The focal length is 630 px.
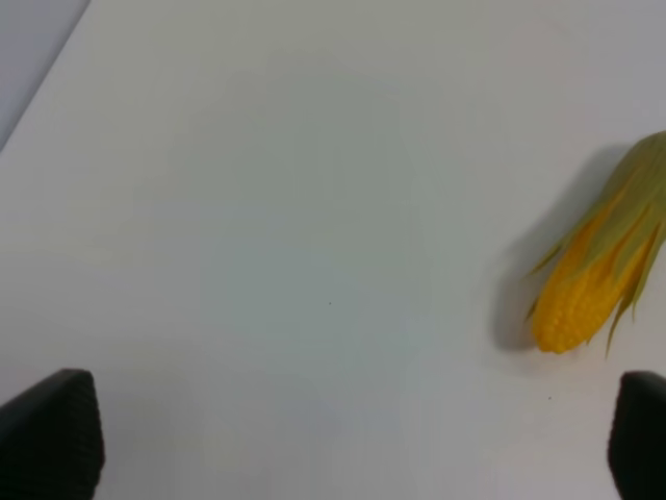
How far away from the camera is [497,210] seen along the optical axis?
43.6cm

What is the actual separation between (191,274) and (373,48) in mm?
230

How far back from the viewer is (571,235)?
38.7 cm

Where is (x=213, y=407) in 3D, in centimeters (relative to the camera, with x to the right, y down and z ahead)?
(-7.1, 8.7, 35.9)

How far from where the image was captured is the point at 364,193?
17.27 inches

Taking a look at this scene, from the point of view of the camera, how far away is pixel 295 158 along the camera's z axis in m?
0.450

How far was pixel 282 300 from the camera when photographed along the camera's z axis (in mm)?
396

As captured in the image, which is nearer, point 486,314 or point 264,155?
point 486,314

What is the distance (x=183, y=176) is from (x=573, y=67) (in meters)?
0.309

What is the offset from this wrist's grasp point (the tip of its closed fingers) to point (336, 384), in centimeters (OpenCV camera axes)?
(-0.5, 4.7, 24.6)

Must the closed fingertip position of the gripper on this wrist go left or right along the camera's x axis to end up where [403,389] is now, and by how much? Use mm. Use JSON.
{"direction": "right", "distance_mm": 34}

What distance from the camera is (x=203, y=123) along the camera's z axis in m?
0.460

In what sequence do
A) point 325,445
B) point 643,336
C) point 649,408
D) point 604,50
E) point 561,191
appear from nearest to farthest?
point 649,408
point 325,445
point 643,336
point 561,191
point 604,50

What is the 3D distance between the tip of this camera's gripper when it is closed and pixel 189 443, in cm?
25.1

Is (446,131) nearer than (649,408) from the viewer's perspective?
No

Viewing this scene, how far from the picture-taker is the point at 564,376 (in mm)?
380

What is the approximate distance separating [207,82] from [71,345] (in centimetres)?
21.7

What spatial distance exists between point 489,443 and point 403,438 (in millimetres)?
49

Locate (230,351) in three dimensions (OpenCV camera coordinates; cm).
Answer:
(-6.5, 5.8, 37.7)

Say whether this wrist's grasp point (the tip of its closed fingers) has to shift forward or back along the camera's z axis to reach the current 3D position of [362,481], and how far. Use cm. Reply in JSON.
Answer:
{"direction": "forward", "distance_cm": 21.8}

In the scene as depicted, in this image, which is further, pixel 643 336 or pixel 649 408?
pixel 643 336

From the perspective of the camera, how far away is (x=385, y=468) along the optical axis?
13.63 inches

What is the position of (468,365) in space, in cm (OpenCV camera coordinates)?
(7.8, 6.7, 38.0)

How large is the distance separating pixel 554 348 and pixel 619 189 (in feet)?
0.379

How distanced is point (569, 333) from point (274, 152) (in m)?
0.232

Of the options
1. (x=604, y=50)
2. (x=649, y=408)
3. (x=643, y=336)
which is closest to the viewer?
(x=649, y=408)

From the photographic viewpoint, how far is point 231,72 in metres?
0.481
